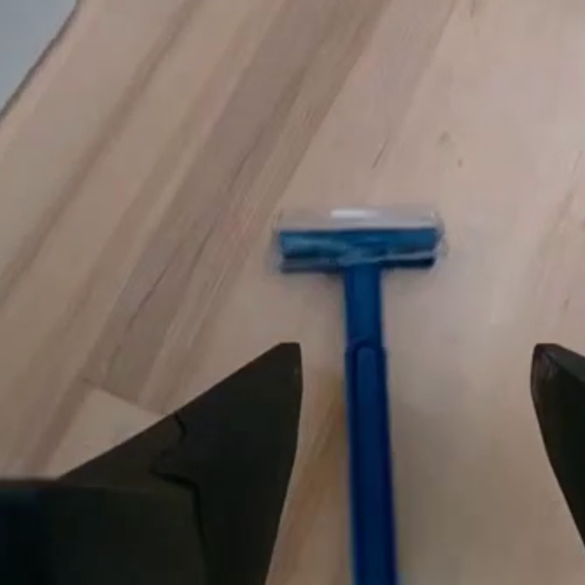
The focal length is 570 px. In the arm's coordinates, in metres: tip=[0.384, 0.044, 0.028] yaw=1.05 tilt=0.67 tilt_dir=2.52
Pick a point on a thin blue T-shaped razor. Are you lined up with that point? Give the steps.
Thin blue T-shaped razor: pixel (354, 242)
Going straight down, the gripper lands at: (400, 393)
Gap right in the picture: about -0.011 m
Gap up in the picture: about 0.036 m
Picture right, in the arm's axes = (cos(yaw), sin(yaw)) = (cos(1.05), sin(1.05)) = (0.498, 0.867)
Picture up, in the arm's axes = (-sin(yaw), cos(yaw)) = (-0.867, 0.498)
Move = gap right * picture right + gap up * picture up = -0.011 * (0.498, 0.867) + 0.036 * (-0.867, 0.498) = (-0.037, 0.008) m
Goal = tip + move = (0.384, 0.044) + (-0.037, 0.008) = (0.347, 0.052) m
Distance to move = sqrt((-0.037)^2 + 0.008^2) = 0.038 m
Lined up (within 0.02 m)? 0.038 >= 0.02, so no
